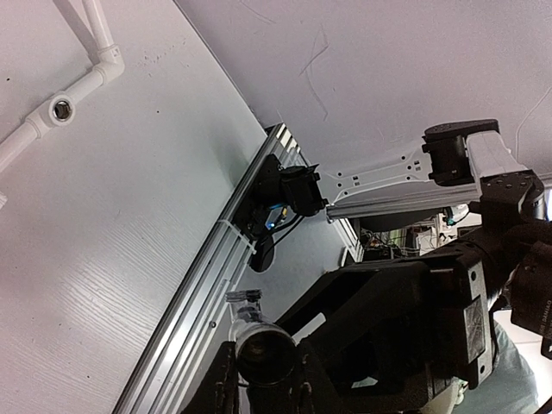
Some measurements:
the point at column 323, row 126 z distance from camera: 65 cm
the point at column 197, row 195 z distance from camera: 50 cm
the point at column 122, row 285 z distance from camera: 37 cm
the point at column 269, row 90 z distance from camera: 63 cm
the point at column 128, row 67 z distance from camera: 41 cm
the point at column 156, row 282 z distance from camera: 41 cm
